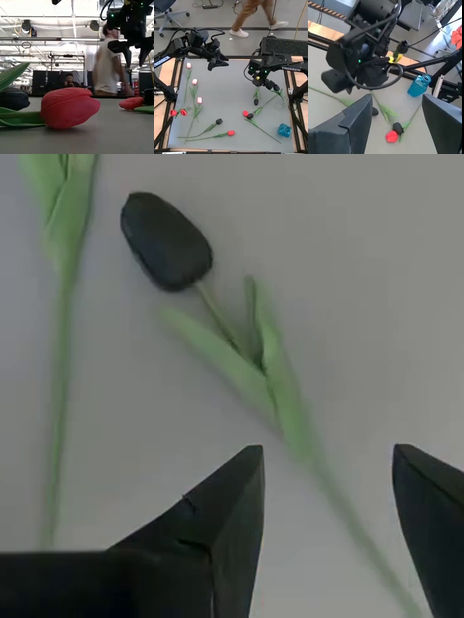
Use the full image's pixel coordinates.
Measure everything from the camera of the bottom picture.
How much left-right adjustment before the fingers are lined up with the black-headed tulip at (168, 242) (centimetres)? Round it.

Something like 6 centimetres left.

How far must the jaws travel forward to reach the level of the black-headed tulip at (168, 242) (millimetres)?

104 millimetres ahead.

